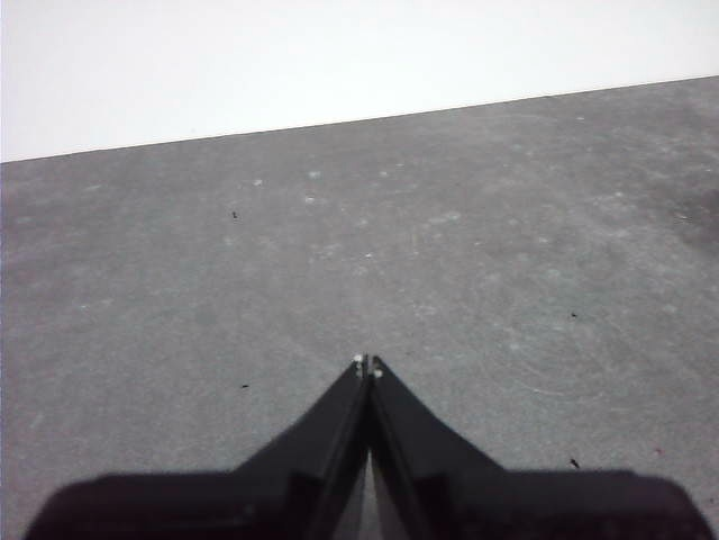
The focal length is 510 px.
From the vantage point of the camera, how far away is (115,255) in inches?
17.73

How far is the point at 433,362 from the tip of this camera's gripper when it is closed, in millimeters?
190

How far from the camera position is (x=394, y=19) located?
28.32 inches

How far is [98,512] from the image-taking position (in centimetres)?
5.2

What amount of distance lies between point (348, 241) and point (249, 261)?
88mm

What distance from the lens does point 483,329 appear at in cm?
34.1

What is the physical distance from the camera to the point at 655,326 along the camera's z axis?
1.099 feet

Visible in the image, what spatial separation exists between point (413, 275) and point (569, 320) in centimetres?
11.8

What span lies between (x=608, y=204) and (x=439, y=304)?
23.6cm

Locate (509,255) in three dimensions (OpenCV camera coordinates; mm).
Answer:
(117, -12, 420)

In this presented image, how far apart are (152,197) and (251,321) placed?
0.28 metres

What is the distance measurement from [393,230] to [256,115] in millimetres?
377

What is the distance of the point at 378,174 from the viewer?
0.59 m

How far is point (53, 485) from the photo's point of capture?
254mm

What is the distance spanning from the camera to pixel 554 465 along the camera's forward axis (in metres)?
0.25

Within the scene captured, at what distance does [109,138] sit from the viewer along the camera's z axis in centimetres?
70.7

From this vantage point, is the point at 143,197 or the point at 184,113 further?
the point at 184,113

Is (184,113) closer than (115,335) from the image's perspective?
No

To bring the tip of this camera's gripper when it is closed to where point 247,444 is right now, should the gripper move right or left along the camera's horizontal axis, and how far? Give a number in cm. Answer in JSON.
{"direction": "left", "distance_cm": 6.3}

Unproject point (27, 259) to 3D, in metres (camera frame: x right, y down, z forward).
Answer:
(-0.300, -0.010, 0.452)

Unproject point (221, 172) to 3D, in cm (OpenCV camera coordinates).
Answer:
(-17.5, -11.8, 61.4)

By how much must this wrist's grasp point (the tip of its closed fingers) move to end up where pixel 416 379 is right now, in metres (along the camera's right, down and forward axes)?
(0.029, 0.038, 0.171)

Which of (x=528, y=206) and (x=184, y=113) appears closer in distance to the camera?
(x=528, y=206)

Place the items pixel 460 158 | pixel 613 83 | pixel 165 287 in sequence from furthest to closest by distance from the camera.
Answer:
pixel 613 83 > pixel 460 158 > pixel 165 287

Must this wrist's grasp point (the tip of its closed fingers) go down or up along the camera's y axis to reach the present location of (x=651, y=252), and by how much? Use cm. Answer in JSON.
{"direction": "up", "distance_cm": 4.2}

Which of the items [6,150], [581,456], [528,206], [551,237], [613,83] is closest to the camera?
[581,456]

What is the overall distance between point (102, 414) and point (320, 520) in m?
0.27
